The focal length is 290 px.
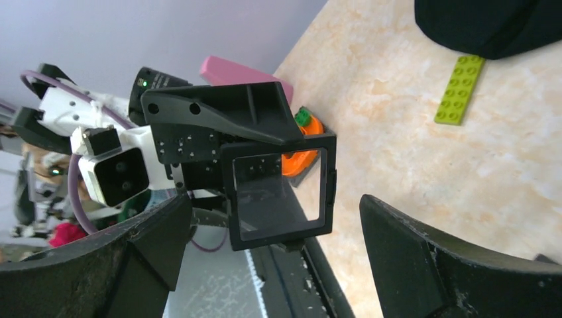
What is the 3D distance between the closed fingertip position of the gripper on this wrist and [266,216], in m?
0.04

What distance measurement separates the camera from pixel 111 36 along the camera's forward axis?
64.4 cm

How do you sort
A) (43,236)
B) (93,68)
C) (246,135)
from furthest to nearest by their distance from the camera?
(43,236) > (93,68) > (246,135)

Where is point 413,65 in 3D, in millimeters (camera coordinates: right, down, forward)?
(208, -150, 447)

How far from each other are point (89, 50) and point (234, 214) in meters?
0.69

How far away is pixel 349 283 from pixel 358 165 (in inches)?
7.02

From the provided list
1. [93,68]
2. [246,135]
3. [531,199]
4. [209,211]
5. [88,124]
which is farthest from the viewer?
[93,68]

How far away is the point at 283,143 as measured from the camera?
6.20 inches

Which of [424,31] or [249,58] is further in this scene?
[249,58]

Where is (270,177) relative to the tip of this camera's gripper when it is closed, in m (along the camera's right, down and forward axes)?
(-0.003, -0.010, 0.031)

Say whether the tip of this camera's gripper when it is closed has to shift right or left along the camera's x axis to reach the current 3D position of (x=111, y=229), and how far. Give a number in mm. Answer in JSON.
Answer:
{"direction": "left", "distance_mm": 53}

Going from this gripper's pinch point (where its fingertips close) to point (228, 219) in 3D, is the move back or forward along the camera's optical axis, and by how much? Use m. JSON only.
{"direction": "forward", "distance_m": 0.027}

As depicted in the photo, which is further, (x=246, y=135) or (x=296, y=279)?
(x=296, y=279)

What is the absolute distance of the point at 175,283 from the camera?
12.5 centimetres

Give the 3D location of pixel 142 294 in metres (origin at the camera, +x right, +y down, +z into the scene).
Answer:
(-0.047, 0.045, 0.096)

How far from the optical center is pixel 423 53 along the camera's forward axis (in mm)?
440

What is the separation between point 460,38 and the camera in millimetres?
371

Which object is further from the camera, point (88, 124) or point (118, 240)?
point (88, 124)

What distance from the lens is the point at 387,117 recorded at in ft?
1.49

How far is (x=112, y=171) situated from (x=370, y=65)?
1.487ft

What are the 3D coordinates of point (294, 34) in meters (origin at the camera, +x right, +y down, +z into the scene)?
(0.036, -0.344, 0.778)

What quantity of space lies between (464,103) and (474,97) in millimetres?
16

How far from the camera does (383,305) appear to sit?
4.54 inches

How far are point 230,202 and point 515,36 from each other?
38.1 cm

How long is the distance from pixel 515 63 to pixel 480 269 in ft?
1.29

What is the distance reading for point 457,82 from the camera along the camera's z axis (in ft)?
1.23

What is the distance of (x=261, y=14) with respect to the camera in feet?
2.36
